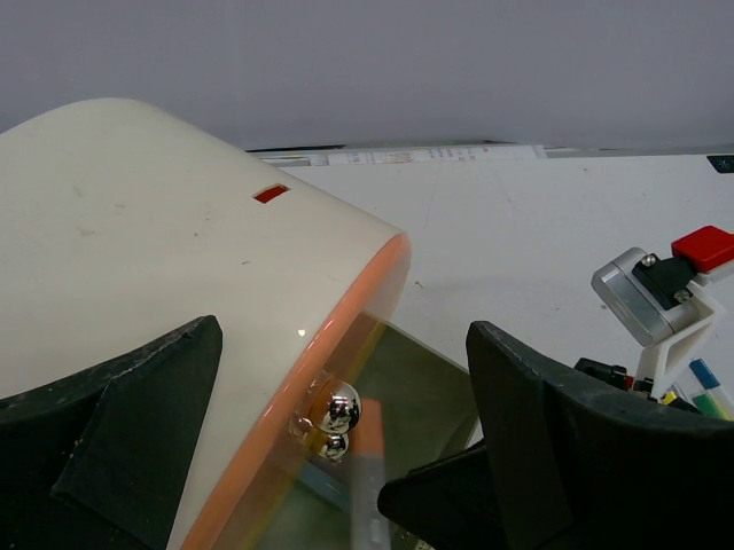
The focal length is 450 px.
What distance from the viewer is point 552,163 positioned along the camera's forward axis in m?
0.59

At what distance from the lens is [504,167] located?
0.57 metres

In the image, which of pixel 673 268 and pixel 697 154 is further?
pixel 697 154

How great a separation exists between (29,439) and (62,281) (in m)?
0.11

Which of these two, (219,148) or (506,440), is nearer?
(506,440)

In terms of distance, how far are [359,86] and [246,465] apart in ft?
1.47

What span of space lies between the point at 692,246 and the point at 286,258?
169 mm

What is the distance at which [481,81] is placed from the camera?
0.52 meters

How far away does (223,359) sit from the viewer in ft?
0.49

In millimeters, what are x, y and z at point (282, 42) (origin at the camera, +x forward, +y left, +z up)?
(436, 74, 230)

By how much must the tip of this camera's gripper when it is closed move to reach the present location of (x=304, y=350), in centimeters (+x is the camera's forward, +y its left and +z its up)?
(0.3, 1.3, -0.7)

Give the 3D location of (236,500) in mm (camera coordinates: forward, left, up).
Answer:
(140, 38, -69)

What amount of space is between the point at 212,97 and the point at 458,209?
0.30 m

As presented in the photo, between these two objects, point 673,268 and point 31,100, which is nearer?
point 673,268

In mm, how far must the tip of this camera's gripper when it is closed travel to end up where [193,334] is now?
47

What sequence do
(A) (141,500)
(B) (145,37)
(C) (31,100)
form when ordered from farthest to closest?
(C) (31,100) > (B) (145,37) > (A) (141,500)

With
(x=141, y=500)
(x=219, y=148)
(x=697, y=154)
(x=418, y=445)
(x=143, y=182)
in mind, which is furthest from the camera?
(x=697, y=154)

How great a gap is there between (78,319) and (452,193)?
45.1cm

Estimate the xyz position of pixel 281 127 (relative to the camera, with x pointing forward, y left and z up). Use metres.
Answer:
(0.525, 0.090, 0.177)

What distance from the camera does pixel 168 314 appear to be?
0.15 metres

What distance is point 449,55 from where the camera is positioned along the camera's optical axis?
479 millimetres

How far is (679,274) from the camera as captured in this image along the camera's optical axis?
0.614 ft

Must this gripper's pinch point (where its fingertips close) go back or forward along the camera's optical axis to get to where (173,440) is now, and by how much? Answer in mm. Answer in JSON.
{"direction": "back", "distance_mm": 35}

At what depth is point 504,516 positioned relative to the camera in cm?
11.4

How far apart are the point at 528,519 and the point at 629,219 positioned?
1.831 feet

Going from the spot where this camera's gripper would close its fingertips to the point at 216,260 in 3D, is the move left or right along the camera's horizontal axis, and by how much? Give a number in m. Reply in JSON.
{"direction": "left", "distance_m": 0.048}

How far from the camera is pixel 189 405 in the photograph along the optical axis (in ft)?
0.41
